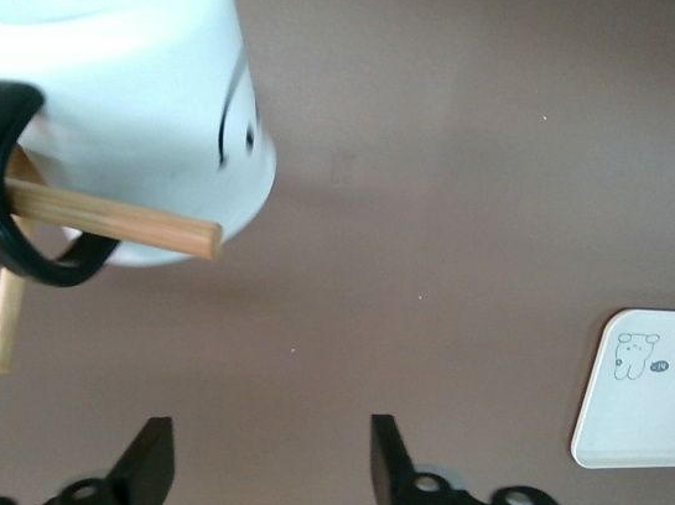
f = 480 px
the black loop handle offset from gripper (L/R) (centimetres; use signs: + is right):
-6.8
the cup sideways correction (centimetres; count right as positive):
-3.6
